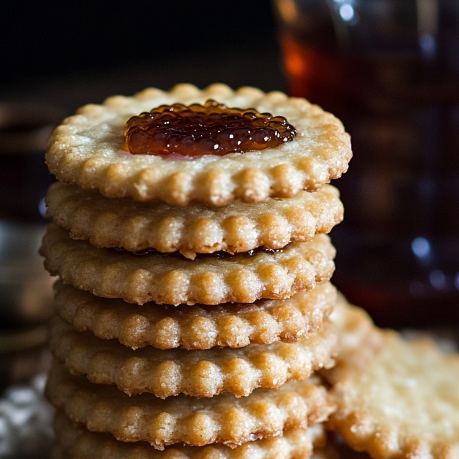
Q: Estimate the physical length of the scalloped edge cookie near [209, 173] from the picture. Give it in m.
A: 0.060 m
